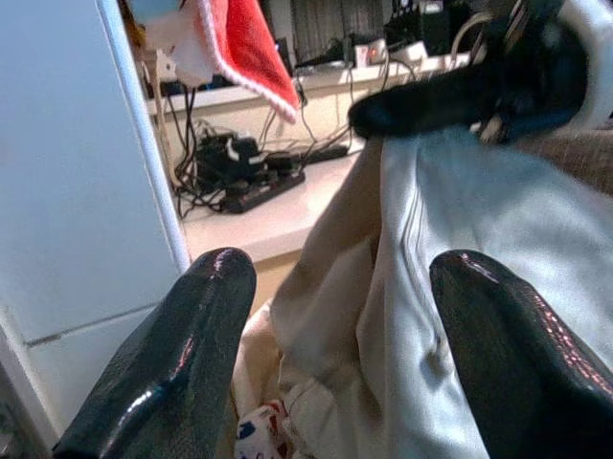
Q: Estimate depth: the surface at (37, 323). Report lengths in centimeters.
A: 28.7
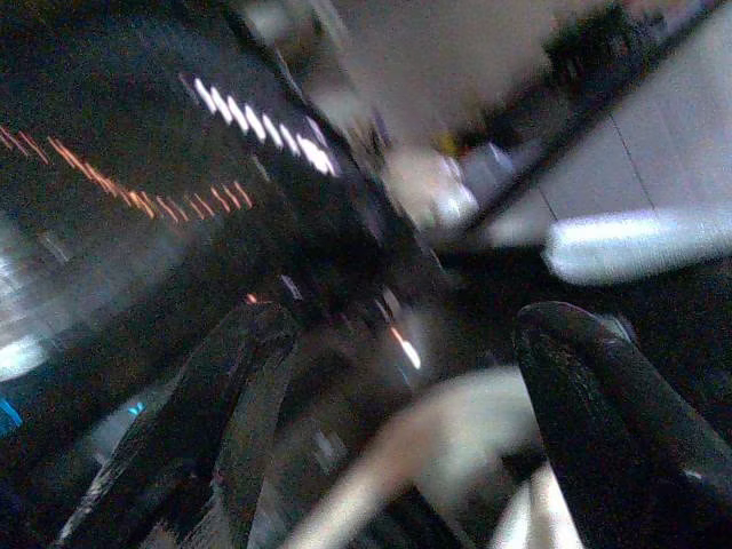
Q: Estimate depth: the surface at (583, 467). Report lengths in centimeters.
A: 7.5
